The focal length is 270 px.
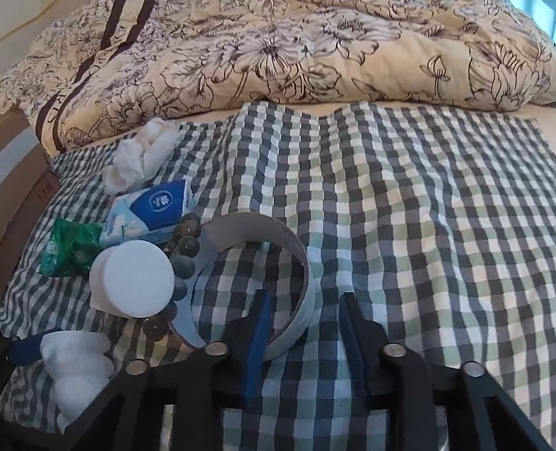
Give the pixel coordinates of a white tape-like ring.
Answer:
(262, 276)

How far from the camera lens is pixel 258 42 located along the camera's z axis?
27.0 cm

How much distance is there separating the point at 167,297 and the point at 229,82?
0.258 m

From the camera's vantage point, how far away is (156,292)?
0.331 ft

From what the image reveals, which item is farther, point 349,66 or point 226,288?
point 349,66

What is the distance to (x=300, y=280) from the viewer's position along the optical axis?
0.484 feet

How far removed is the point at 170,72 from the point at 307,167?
9.54 inches

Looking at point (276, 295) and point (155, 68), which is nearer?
point (276, 295)

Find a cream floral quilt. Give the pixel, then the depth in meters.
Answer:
(306, 45), 0.258 meters

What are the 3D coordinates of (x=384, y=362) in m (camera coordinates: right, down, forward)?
(0.031, 0.041, 0.068)

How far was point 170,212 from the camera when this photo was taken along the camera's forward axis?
17.6cm

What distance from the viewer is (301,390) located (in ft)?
0.355

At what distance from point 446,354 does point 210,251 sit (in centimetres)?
14.2

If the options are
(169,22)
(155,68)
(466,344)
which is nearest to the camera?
(466,344)

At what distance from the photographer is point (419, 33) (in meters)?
0.225

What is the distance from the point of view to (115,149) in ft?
1.000

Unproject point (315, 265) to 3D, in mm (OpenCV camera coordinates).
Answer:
(21, 23, 152)

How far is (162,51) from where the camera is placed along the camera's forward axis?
37.1cm

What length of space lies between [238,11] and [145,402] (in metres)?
0.618
